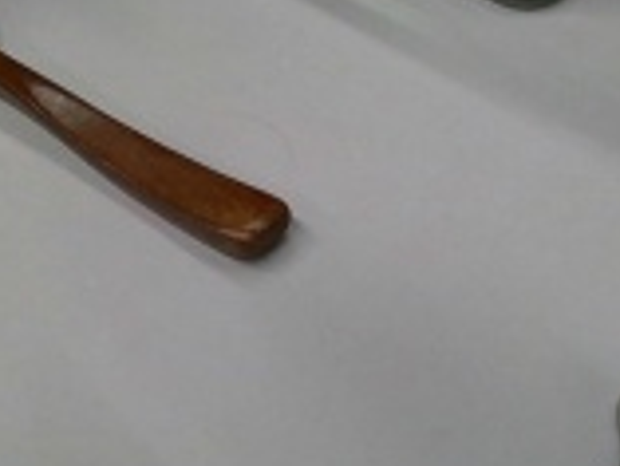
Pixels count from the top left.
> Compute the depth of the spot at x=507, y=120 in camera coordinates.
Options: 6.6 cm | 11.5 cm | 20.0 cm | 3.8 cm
20.0 cm
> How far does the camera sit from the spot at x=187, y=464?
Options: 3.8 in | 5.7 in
5.7 in
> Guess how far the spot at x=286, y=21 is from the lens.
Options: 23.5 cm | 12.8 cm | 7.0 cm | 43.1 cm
23.5 cm
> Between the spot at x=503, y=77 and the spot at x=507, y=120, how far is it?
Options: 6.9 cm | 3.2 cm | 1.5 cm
1.5 cm
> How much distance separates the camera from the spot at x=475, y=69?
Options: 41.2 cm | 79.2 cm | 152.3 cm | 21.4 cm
21.4 cm
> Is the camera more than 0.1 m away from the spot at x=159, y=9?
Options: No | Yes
Yes
